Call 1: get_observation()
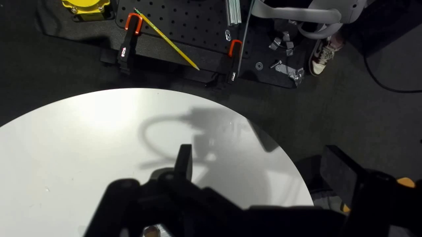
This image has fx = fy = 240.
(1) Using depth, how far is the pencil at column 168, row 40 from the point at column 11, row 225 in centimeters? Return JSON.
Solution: {"estimate_cm": 51.4}
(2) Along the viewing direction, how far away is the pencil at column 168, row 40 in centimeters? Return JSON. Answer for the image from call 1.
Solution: {"estimate_cm": 54.3}
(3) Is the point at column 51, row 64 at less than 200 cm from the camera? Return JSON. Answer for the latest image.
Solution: {"estimate": true}
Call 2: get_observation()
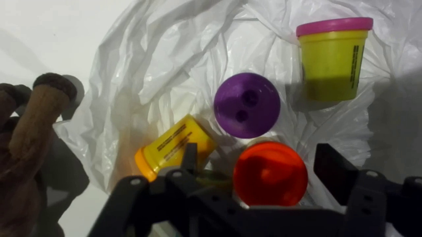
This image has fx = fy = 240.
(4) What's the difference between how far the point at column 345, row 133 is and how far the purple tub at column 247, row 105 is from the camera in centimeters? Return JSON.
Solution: {"estimate_cm": 5.0}
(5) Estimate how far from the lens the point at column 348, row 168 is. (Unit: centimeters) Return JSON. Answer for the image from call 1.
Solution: {"estimate_cm": 12.8}
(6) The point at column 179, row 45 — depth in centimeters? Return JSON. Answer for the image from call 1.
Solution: {"estimate_cm": 55.8}
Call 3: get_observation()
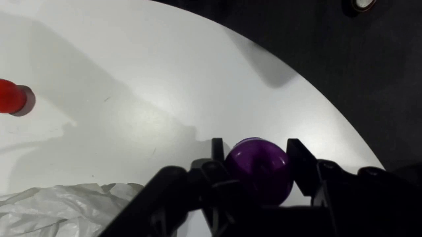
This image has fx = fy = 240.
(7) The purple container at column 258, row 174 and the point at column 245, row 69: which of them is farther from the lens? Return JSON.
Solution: {"estimate": "point at column 245, row 69"}
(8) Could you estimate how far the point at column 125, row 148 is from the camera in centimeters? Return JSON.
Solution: {"estimate_cm": 31.8}
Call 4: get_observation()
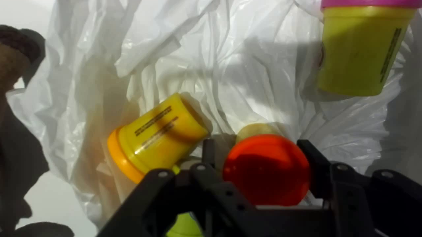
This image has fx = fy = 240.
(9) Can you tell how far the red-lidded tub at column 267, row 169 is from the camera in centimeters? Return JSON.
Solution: {"estimate_cm": 13.9}
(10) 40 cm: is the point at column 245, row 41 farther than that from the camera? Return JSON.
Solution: {"estimate": false}
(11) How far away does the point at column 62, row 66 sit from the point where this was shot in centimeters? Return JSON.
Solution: {"estimate_cm": 13.5}
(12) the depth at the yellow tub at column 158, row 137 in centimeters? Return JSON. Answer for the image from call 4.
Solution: {"estimate_cm": 15.7}
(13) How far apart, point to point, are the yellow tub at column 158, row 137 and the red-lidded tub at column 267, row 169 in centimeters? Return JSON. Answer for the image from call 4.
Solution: {"estimate_cm": 7.1}
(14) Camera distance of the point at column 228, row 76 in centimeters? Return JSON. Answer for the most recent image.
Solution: {"estimate_cm": 17.8}
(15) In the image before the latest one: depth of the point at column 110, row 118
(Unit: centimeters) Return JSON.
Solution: {"estimate_cm": 32.3}
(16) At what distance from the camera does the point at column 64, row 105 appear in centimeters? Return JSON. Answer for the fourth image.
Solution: {"estimate_cm": 13.9}
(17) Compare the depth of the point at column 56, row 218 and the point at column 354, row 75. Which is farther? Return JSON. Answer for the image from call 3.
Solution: {"estimate": "point at column 354, row 75"}
